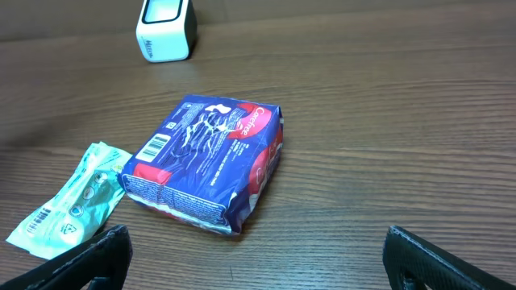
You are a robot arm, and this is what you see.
Can you tell me if the purple pack is right or left of the green packet in this shot?

Right

Considering only the vertical axis of the image, is the purple pack down or up from the green packet?

Up

